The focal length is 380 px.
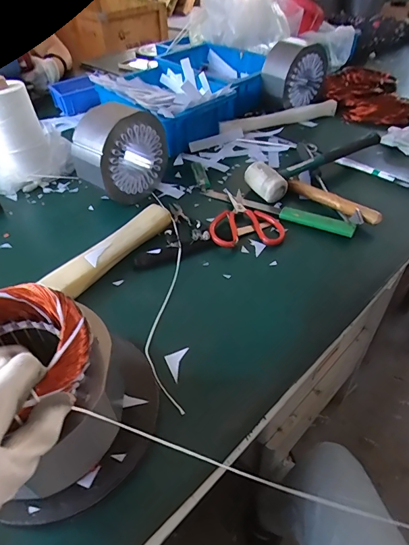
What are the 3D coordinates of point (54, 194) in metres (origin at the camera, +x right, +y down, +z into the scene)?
(-0.273, -0.142, 0.683)

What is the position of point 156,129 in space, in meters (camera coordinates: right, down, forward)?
(-0.079, -0.234, 0.618)

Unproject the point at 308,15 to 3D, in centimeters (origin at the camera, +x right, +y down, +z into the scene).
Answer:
(26.4, -65.1, 95.3)

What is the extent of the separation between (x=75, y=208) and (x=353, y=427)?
92.5cm

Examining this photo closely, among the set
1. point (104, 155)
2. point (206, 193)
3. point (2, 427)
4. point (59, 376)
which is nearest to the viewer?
point (2, 427)

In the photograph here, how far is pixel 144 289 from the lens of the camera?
0.51 metres

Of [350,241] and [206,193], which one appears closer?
[350,241]

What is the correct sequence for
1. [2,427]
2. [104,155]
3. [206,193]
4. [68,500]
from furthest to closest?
[206,193], [104,155], [68,500], [2,427]

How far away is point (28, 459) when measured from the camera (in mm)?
225

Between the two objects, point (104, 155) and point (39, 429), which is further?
point (104, 155)

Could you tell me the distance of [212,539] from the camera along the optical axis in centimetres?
89.5

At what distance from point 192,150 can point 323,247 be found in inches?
14.07

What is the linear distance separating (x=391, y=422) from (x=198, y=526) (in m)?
0.60

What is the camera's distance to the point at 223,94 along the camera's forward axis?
751 mm

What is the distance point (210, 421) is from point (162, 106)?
1.903 feet

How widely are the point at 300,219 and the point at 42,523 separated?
49.6 cm

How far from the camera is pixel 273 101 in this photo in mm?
826

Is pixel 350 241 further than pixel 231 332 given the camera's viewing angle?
Yes

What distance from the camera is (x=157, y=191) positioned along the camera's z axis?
0.68 meters

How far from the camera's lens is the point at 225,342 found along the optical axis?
1.498 ft

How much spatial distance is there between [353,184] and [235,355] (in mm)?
432

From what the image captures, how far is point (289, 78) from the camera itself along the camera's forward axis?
30.89 inches

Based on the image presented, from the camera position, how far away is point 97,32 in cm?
227.9
